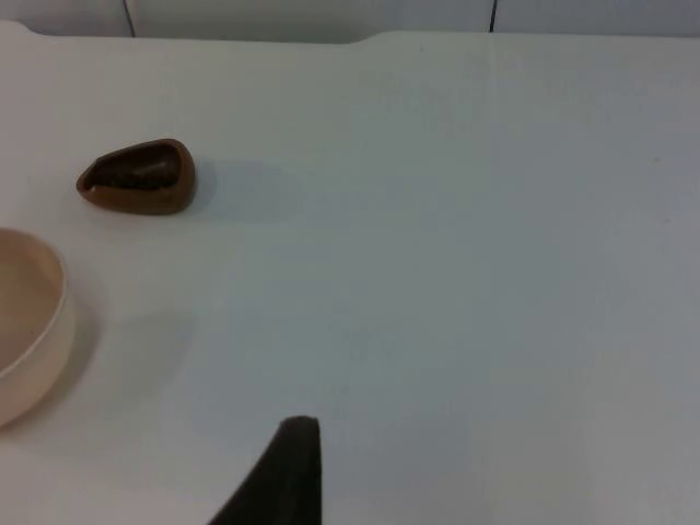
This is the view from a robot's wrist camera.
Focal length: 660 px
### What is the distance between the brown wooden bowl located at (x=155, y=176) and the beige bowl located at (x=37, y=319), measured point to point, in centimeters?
approximately 15.7 cm

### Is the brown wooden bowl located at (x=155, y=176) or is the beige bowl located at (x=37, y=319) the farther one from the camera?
the brown wooden bowl

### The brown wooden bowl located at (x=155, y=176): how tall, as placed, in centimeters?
approximately 3.1 cm

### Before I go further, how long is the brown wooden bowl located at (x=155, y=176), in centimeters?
approximately 9.2 cm

